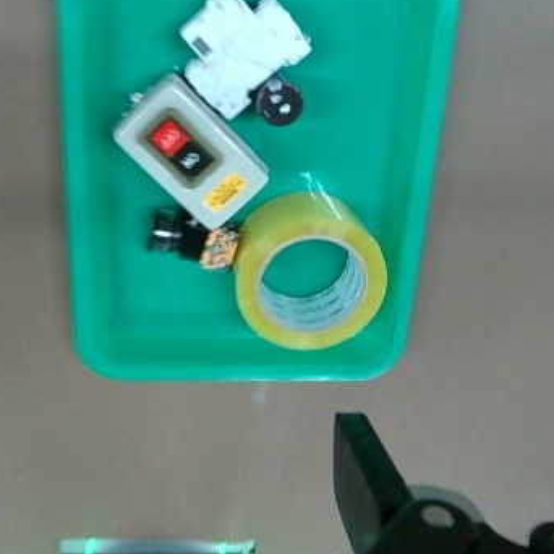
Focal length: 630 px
Input: If the tape were moved farther out on its current side of the gripper, which way would it go in the image, left or right?
[A] left
[B] right
Output: [B] right
Input: If the camera wanted to lean toward the green tray at column 156, row 319, which way would it lean, right or left?
[A] right
[B] left
Output: [B] left
